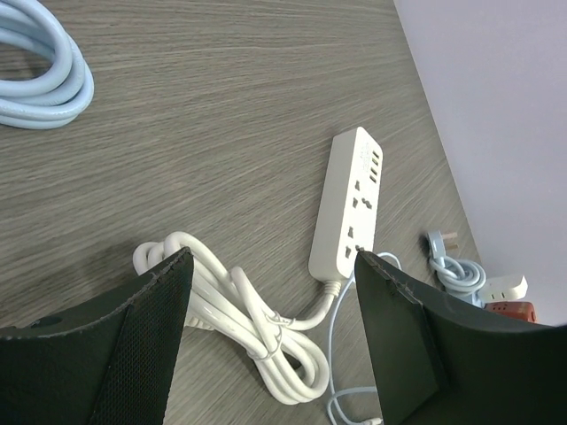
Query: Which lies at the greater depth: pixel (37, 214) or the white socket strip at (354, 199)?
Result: the white socket strip at (354, 199)
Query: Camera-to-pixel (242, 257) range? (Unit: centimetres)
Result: about 25.3cm
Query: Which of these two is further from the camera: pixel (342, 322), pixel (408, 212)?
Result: pixel (408, 212)
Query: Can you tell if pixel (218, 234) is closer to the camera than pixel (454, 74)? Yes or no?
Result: yes
